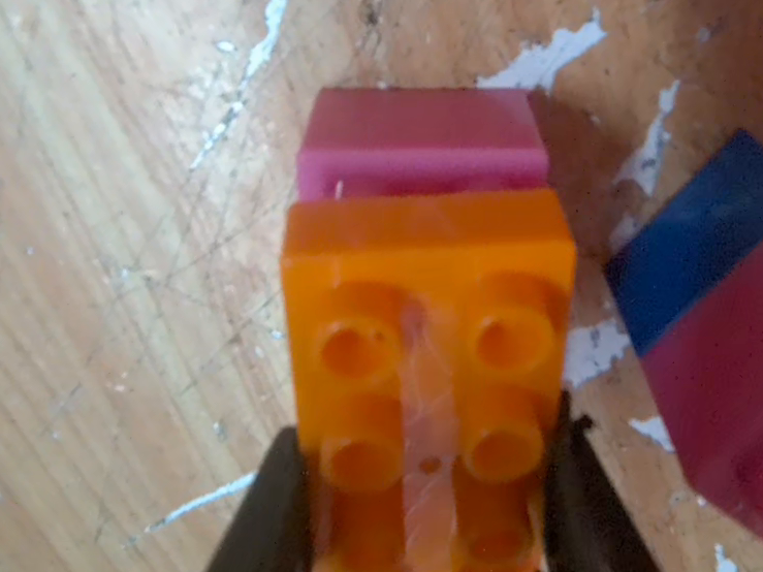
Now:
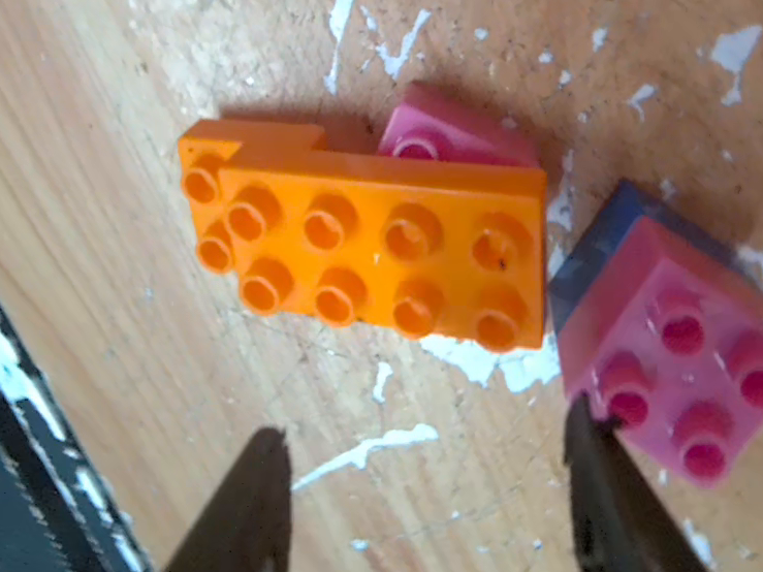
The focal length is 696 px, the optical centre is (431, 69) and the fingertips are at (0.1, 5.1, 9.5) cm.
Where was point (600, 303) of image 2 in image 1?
[745, 335]
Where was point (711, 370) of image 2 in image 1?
out of view
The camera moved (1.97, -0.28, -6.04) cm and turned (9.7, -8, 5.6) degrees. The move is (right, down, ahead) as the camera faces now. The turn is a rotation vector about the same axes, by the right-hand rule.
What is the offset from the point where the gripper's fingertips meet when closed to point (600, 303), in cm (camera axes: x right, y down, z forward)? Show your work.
Match in image 1: (745, 335)
Lens distortion: small
With the camera's turn undone = (745, 335) rotated by (-9.7, 8, -5.6) degrees = (941, 467)
Disparity in x = 941 - 600 = 341 px
Pixels from centre = 941 - 431 = 510 px
Depth = (focal length × move right - pixels from centre × move ahead) / disparity = (696 × 1.97 - 510 × (-6.04)) / 341 = (1371.12 - (-3080.4)) / 341 = 4451.52 / 341 = 13.1 cm
Right of the camera ≈ 3.2 cm
Down from the camera ≈ 4.1 cm
Offset = (right, down, depth) - fingertips = (3.2, 4.1, 13.1) - (0.1, 5.1, 9.5) = (3.1, -1.0, 3.6) cm
Between the fingers? no
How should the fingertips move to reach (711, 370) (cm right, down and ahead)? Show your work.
Match in image 1: out of view, so can't triangulate
Estimated depth ≈ 12.1 cm
Right of the camera ≈ 4.9 cm
Down from the camera ≈ 4.9 cm
Offset = (right, down, depth) - fingertips = (4.9, 4.9, 12.1) - (0.1, 5.1, 9.5) = (4.8, -0.2, 2.6) cm
Between the fingers? no
